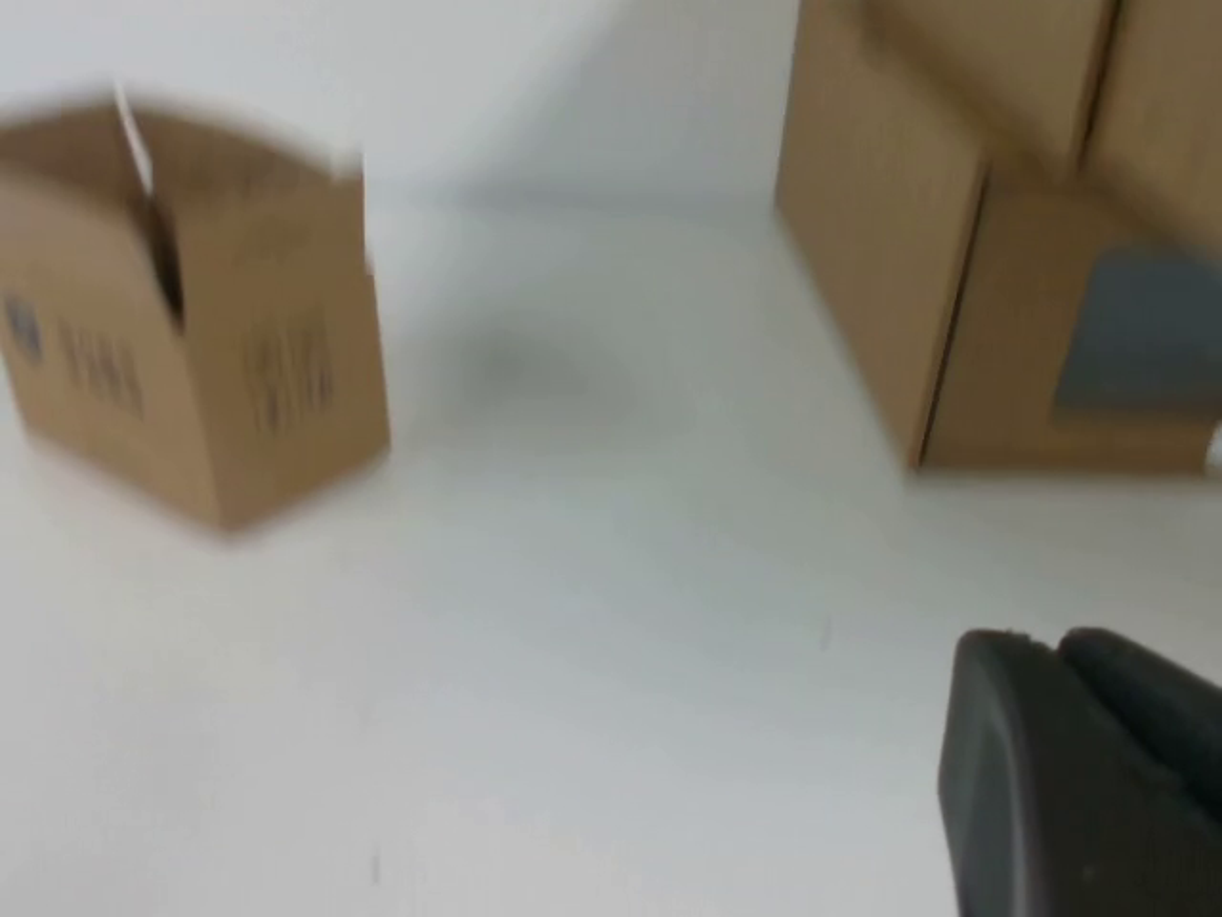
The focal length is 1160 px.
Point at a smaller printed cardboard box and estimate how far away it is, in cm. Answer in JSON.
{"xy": [210, 325], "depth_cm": 37.9}
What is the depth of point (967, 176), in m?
0.41
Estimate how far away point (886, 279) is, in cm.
50.6
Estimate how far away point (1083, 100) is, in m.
0.38
